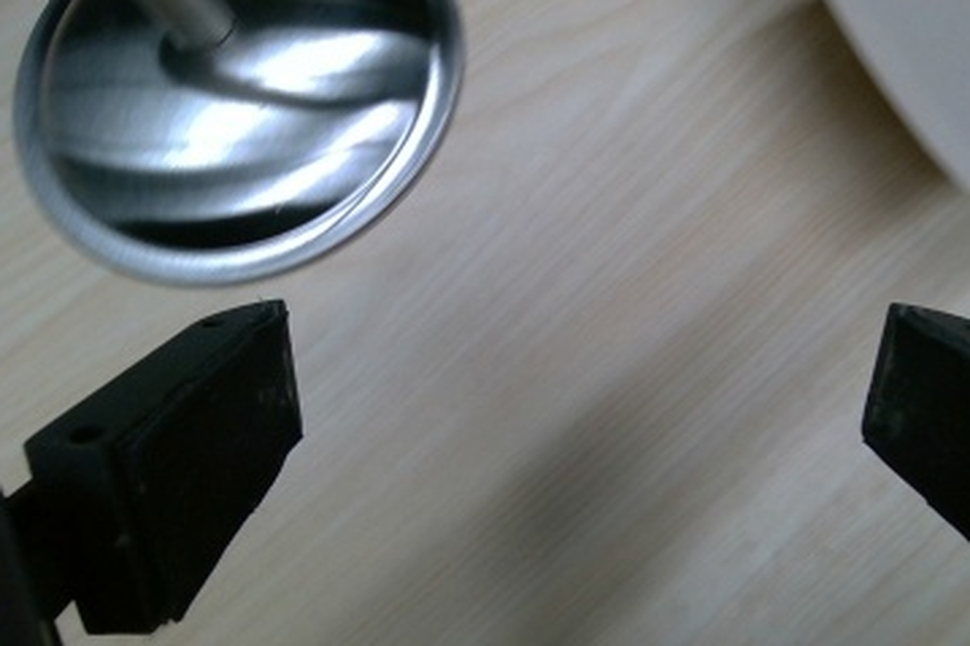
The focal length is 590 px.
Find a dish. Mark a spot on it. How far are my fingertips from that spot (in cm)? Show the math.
Where the fingertips would meet: at (593, 332), depth ≈ 11.2 cm
Dish: at (236, 120), depth ≈ 18.3 cm
Ahead = object depth - fingertip depth = 18.3 - 11.2 = 7.1 cm
Right of the fingertips ≈ -10.5 cm
Down from the fingertips ≈ -6.5 cm
Straight-line distance = √(ahead² + right² + down²) = √(7.1² + (-10.5)² + (-6.5)²) = 14.2 cm
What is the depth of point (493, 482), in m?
0.158
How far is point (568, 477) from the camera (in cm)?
15.7
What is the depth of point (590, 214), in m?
0.174
